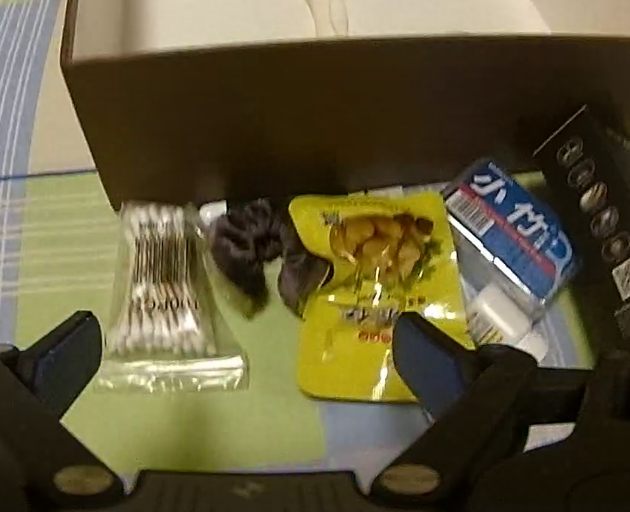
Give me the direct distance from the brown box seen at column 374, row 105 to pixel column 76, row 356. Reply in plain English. Somewhere around 6.9 in.
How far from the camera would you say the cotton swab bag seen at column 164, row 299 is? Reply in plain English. It's roughly 10.0 in from the lens.
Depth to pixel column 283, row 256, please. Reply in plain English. Roughly 10.7 in from the viewpoint.
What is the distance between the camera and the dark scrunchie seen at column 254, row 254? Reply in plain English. Its depth is about 10.4 in.
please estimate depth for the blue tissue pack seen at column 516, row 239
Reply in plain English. Roughly 11.1 in from the viewpoint.
